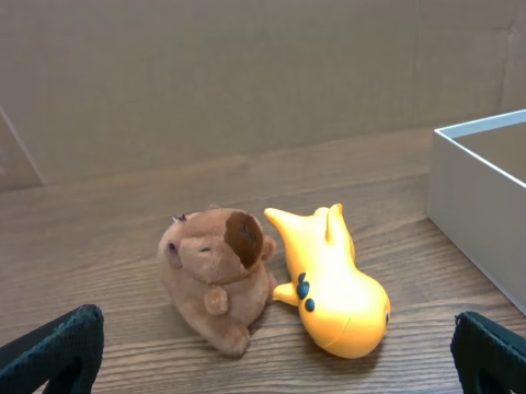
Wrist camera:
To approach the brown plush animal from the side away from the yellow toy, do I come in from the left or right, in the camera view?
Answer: Left
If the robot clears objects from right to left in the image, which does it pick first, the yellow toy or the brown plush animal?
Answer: The yellow toy
